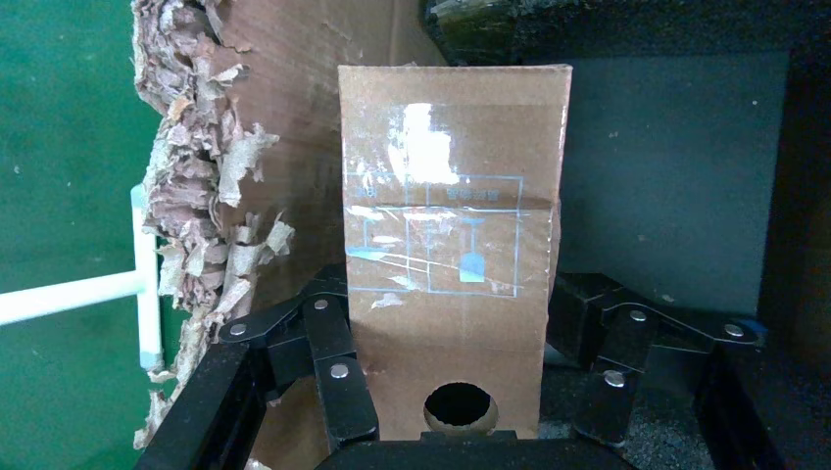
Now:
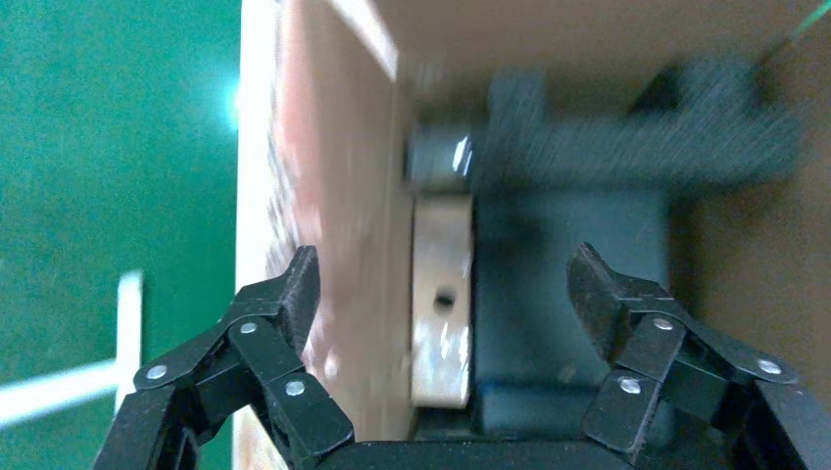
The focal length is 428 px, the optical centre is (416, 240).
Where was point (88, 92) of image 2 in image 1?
out of view
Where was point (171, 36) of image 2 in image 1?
out of view
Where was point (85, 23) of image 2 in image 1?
out of view
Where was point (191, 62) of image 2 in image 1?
out of view
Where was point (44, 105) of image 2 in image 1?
out of view
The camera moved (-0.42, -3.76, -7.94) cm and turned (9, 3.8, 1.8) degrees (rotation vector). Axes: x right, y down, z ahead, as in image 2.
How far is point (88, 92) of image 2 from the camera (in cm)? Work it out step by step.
In image 1: out of view, so can't triangulate
Depth by eye ≈ 43.6 cm
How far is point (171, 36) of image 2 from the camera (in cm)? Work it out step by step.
In image 1: out of view, so can't triangulate
Depth by eye ≈ 41.5 cm
